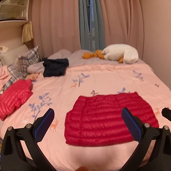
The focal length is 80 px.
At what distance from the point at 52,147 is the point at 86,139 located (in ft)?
0.543

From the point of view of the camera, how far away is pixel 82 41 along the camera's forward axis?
1.336 meters

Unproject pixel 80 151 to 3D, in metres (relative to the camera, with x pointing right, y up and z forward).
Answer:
(-0.022, -0.266, 0.248)

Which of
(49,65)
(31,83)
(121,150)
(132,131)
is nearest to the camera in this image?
(132,131)

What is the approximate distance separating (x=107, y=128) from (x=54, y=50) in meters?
1.606

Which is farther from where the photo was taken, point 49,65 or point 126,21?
point 126,21

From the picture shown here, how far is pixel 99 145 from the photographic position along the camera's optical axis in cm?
26.1

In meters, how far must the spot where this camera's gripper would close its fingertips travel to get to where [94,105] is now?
0.239

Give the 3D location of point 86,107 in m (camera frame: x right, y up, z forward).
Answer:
(0.003, -0.103, 0.363)

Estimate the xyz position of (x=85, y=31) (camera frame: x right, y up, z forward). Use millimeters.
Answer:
(-7, 965, 1223)

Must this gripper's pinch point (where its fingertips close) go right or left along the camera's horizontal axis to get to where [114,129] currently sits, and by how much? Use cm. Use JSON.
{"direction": "right", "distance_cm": 10.2}

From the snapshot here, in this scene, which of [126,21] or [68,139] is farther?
[126,21]

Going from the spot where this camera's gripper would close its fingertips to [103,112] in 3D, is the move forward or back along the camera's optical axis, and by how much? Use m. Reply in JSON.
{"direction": "forward", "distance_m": 0.183}

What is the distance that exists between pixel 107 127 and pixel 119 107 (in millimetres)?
105

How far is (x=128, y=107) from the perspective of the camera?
0.313 meters

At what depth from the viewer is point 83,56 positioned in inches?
43.18

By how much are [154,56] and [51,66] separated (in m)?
1.627

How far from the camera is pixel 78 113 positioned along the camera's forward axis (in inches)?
13.46

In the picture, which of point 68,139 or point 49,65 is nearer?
point 68,139

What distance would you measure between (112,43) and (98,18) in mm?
556

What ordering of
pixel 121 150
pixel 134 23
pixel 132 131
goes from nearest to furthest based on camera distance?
pixel 132 131 → pixel 121 150 → pixel 134 23

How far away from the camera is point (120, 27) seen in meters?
1.108

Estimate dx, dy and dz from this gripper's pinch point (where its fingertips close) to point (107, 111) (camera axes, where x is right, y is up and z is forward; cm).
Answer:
(8.5, -7.3, 18.5)

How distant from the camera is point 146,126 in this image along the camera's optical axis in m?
0.058

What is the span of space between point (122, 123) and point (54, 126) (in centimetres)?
32.5

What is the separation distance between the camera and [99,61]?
0.936m

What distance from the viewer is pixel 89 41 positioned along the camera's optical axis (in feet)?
4.411
